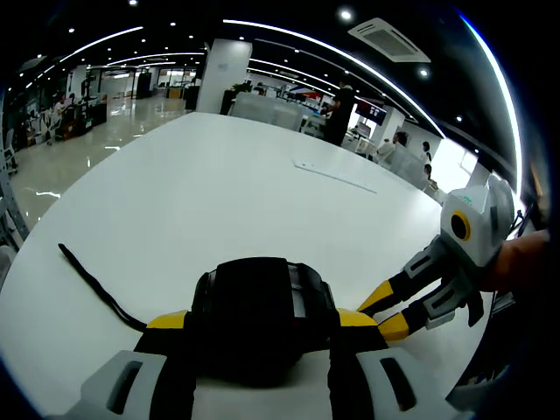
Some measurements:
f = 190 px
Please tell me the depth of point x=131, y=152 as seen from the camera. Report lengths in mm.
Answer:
The camera is 304 mm from point x=131, y=152.
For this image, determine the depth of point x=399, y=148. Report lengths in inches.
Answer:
Estimated at 55.5 in.
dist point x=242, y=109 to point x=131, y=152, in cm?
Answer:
roughly 101.8 cm
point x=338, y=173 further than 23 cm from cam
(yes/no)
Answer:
yes
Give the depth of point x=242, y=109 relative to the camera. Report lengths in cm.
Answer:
It's about 110.3 cm away.
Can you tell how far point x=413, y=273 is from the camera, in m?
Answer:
It's 0.151 m away.
